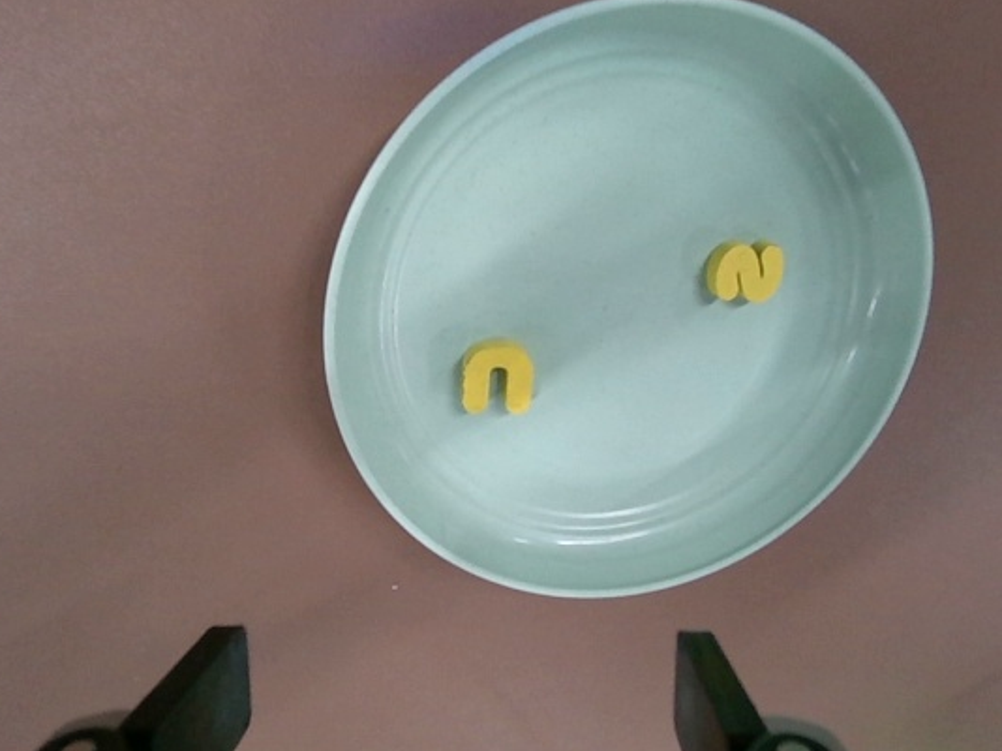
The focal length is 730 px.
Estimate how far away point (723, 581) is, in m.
0.31
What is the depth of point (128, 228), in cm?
21.2
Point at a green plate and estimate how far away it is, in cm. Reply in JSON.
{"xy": [546, 209], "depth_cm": 22.8}
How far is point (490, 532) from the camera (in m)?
0.26
